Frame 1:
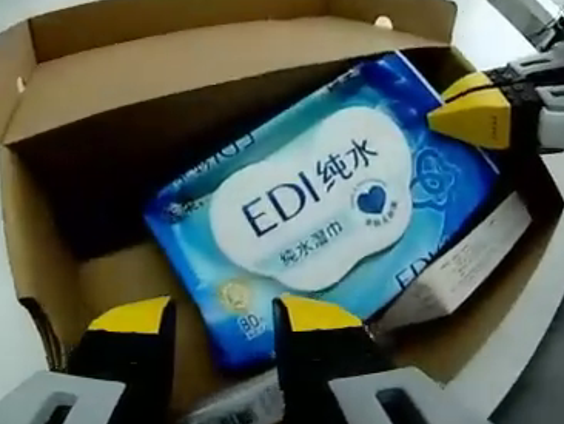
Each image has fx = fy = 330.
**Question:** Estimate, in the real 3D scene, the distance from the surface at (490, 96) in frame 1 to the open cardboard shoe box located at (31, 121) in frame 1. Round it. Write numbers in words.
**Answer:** twenty-two centimetres

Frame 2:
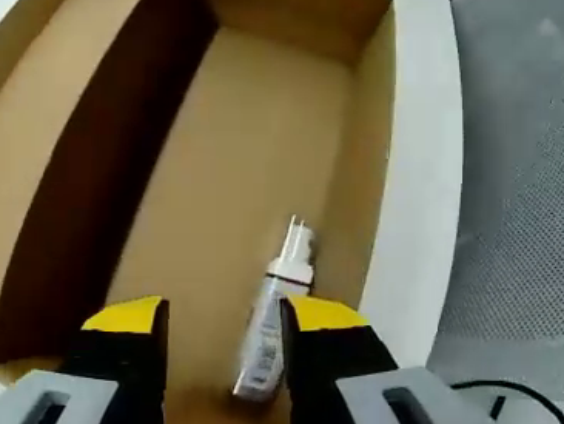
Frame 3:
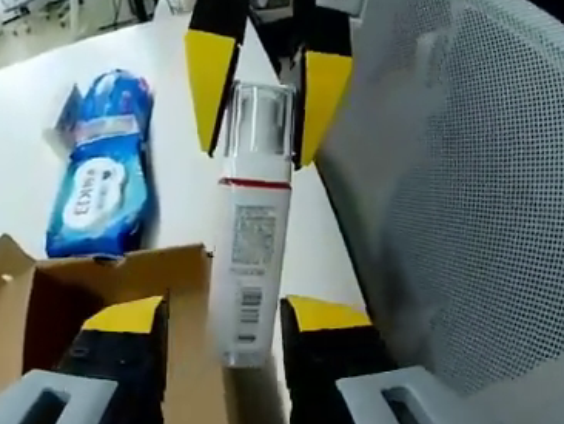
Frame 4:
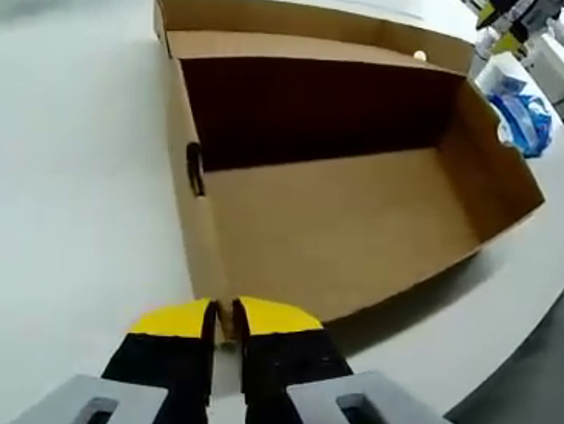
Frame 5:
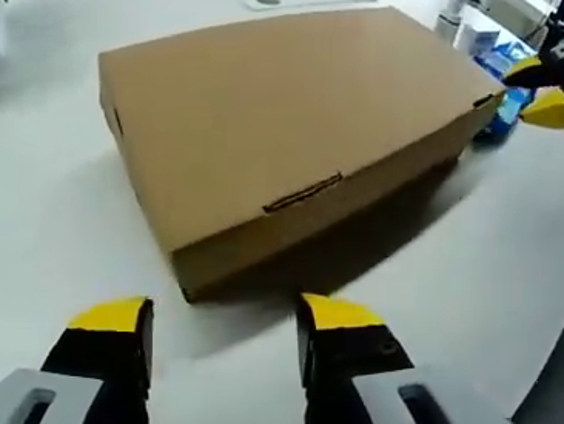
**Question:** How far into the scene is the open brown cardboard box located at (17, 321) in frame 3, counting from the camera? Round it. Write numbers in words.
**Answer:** twenty centimetres

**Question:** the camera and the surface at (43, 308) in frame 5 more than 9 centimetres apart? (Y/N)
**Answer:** Y

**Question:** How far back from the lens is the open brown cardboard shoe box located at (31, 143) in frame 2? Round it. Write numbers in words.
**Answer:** thirteen centimetres

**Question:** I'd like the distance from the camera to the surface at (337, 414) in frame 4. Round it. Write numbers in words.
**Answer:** six centimetres

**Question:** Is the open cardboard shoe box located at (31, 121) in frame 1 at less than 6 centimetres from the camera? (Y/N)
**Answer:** N

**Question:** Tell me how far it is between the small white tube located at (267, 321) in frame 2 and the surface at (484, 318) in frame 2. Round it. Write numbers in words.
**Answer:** eighteen centimetres

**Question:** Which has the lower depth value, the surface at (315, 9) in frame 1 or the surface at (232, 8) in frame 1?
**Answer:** the surface at (232, 8) in frame 1

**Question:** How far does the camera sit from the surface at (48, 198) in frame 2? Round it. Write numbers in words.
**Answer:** thirteen centimetres

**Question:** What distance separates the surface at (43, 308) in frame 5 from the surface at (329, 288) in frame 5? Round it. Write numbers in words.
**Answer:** nineteen centimetres

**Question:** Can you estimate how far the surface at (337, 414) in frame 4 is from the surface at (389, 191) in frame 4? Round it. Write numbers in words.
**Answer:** twenty-five centimetres

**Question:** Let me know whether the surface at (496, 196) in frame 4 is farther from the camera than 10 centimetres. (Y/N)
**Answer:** Y

